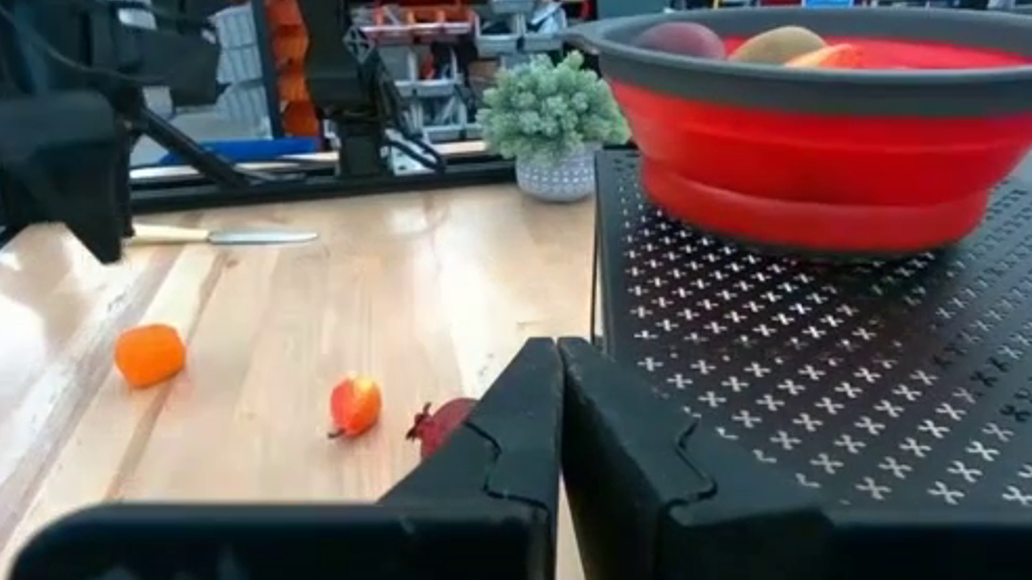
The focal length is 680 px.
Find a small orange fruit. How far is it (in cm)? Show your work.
Position in the image: (354, 398)
Edge pixels: (354, 377), (354, 436)
Apparent span = 436 − 377 = 59 px
Actual span ≈ 3.3 cm
Depth = focal length × actual span / apparent span = 680 × 3.3 / 59 = 38.0 cm
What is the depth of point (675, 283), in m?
0.257
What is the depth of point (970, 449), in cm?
17.1
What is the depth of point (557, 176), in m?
0.685
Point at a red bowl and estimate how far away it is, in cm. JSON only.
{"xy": [840, 162], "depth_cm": 22.6}
